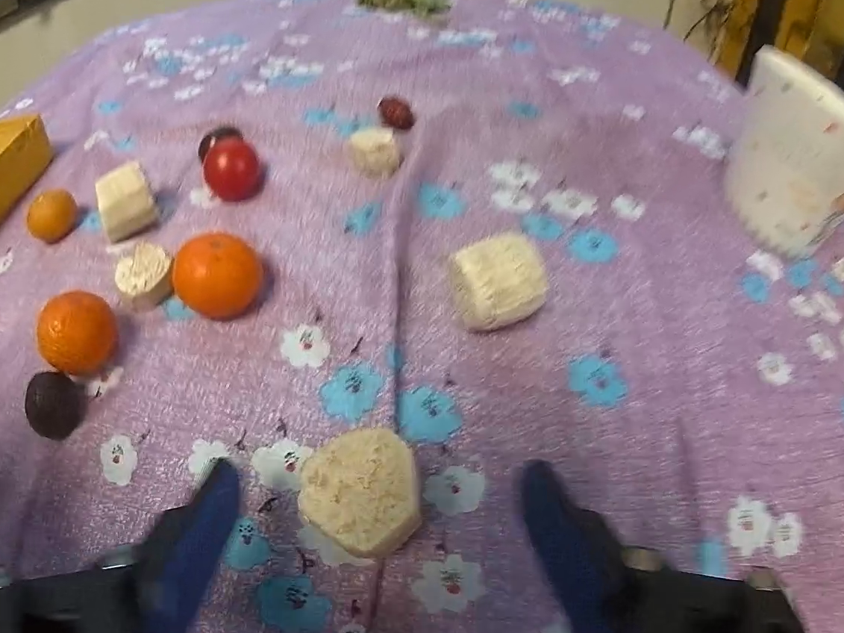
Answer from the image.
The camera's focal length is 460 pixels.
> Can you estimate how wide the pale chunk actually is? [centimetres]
2.9
